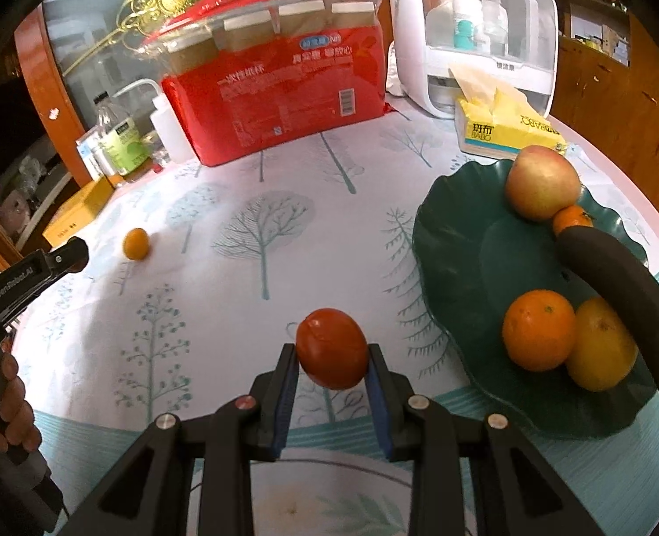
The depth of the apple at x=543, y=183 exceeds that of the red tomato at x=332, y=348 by 4 cm.
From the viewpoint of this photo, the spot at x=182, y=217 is 27 cm away.
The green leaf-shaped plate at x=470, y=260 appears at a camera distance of 17 cm.
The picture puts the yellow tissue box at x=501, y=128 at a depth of 22 cm.
